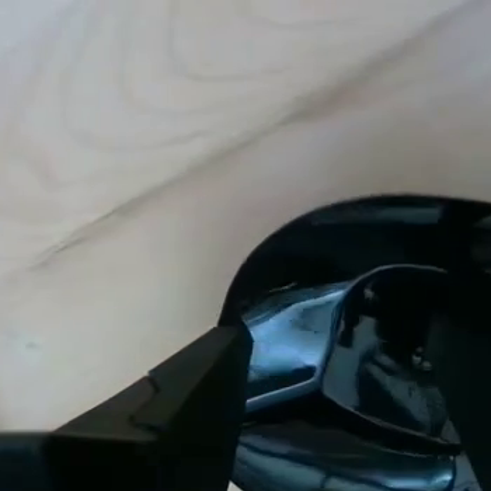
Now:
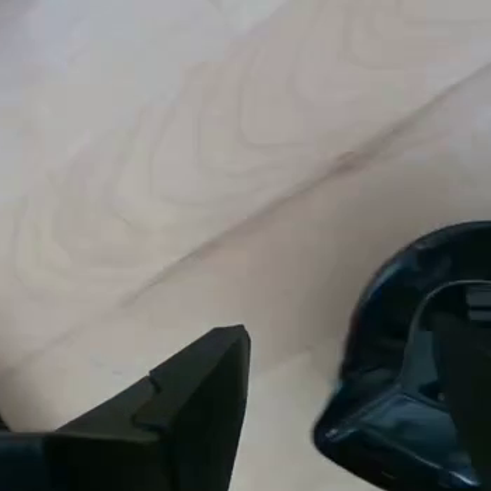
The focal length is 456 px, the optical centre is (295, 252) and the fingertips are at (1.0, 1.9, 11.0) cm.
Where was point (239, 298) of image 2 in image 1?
[173, 265]
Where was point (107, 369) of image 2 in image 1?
[20, 337]
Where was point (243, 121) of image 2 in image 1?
[180, 45]
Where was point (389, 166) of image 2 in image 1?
[365, 112]
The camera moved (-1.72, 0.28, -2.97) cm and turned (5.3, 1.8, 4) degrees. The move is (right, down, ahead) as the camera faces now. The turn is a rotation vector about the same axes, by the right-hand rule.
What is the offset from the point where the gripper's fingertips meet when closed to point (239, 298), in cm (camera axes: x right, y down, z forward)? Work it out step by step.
Same point in image 1: (173, 265)
Lens distortion: small
Corrected for the turn = (173, 265) rotated by (-5.3, -1.8, -4) degrees = (159, 317)
Shift in x = 159 - 239 = -80 px
Pixels from centre = 159 - 295 = -136 px
Depth = (focal length × move right - pixels from centre × move ahead) / shift = (456 × (-1.72) - (-136) × (-2.97)) / (-80) = (-784.32 - 403.92) / (-80) = -1188.24 / (-80) = 14.9 cm
Right of the camera = (x - centre x) × depth / focal length = (239 - 295) × 14.9 / 456 = -1.8 cm
Down from the camera = (y - centre y) × depth / focal length = (298 - 252) × 14.9 / 456 = 1.5 cm
From the fingertips = (right, down, depth) - fingertips = (-1.8, 1.5, 14.9) - (1.0, 1.9, 11.0) = (-2.8, -0.4, 3.9) cm
Between the fingers? no
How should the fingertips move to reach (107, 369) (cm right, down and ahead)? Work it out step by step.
Same point in image 1: (20, 337)
Lens distortion: small
Corrected for the turn = (20, 337) rotated by (-5.3, -1.8, -4) degrees = (2, 404)
Shift in x = 2 - 107 = -105 px
Pixels from centre = 2 - 295 = -293 px
Depth = (focal length × move right - pixels from centre × move ahead) / shift = (456 × (-1.72) - (-293) × (-2.97)) / (-105) = (-784.32 - 870.21) / (-105) = -1654.53 / (-105) = 15.8 cm
Right of the camera = (x - centre x) × depth / focal length = (107 - 295) × 15.8 / 456 = -6.5 cm
Down from the camera = (y - centre y) × depth / focal length = (369 - 252) × 15.8 / 456 = 4.1 cm
From the fingertips = (right, down, depth) - fingertips = (-6.5, 4.1, 15.8) - (1.0, 1.9, 11.0) = (-7.5, 2.2, 4.8) cm
Between the fingers? no
